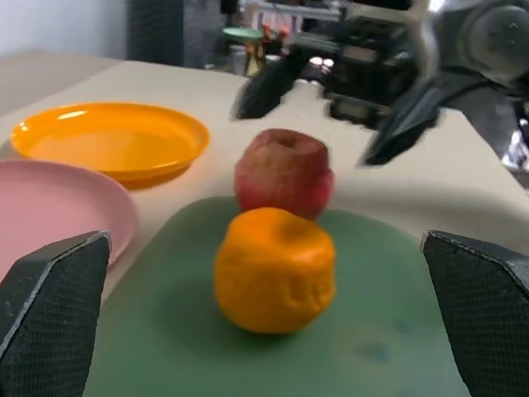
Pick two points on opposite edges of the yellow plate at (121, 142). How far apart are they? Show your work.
Actual size ≈ 19.0 cm
Edge pixels: (11, 142), (207, 142)
Size in the image = 207 - 11 = 196 px
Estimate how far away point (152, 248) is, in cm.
31.5
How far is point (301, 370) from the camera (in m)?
0.228
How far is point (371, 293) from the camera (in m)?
0.285
